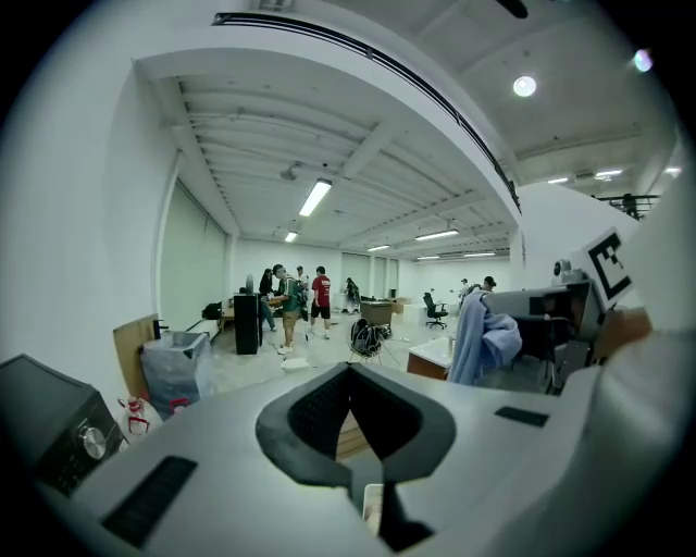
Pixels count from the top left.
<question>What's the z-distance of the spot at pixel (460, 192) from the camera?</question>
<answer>Estimated at 219.1 centimeters.</answer>
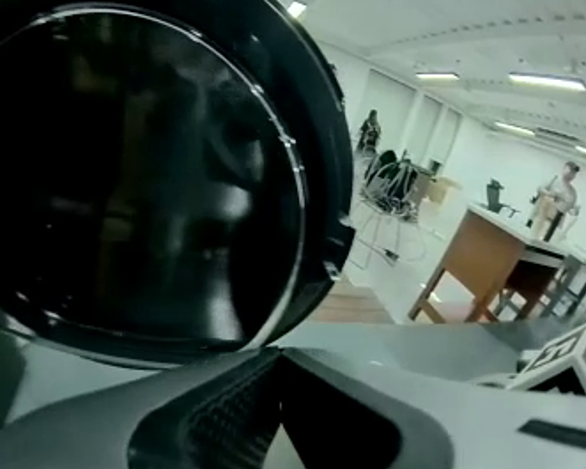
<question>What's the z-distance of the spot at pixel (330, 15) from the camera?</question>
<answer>Estimated at 394.3 centimeters.</answer>
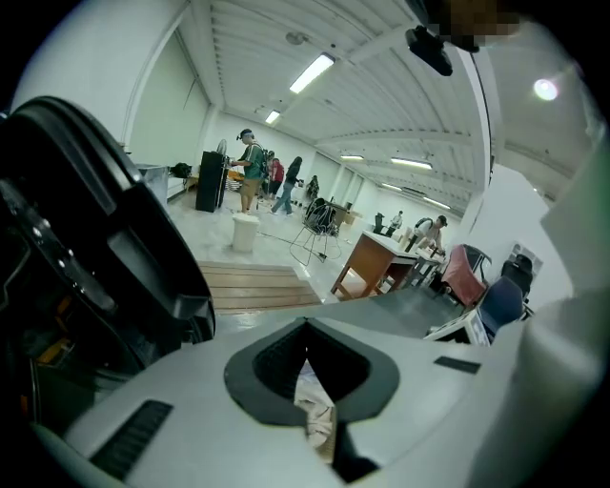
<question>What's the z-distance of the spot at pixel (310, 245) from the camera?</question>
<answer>Estimated at 255.7 centimeters.</answer>
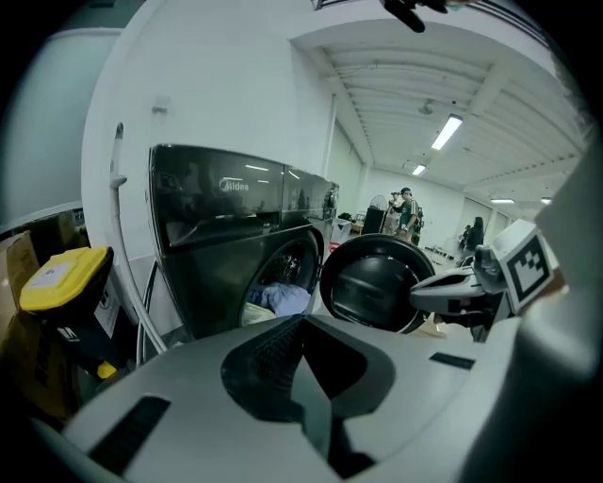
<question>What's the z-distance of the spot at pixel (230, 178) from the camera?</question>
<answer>Estimated at 17.1 centimeters.</answer>
